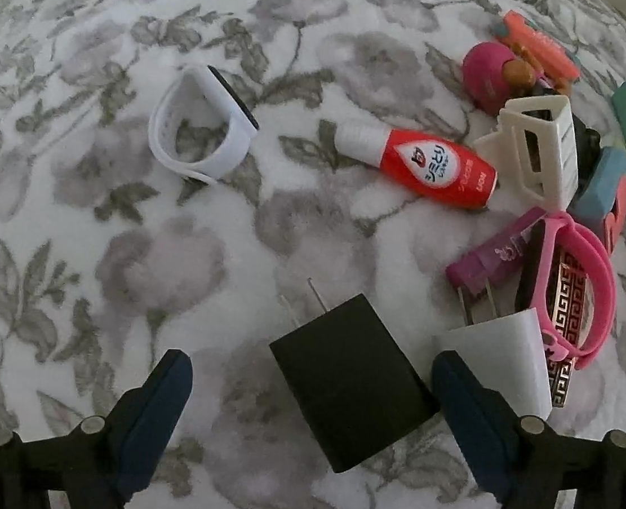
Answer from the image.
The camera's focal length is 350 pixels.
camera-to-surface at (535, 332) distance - 103 mm
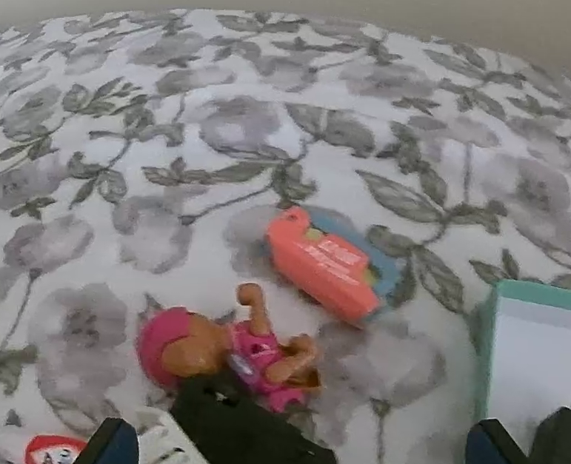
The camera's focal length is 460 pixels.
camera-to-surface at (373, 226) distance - 256 mm
